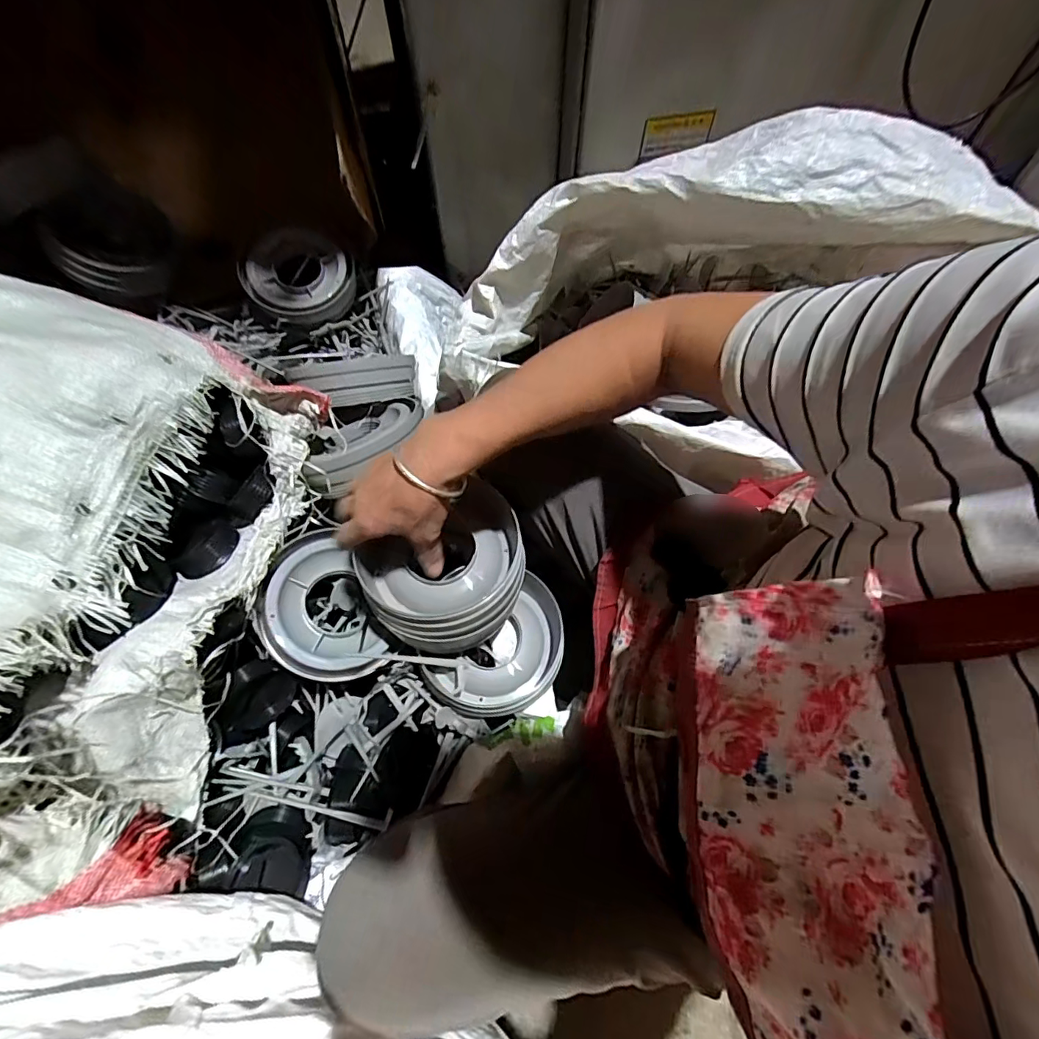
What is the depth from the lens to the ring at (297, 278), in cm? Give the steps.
Opposite edges: (238, 276), (357, 276)
Physical span parallel to the image plane ≈ 19.0 cm
Span in pixels = 357 − 238 = 119 px
Focal length ≈ 510 px
Depth = focal length × physical span ÷ span in pixels = 510 × 19.0 ÷ 119 = 81.4 cm
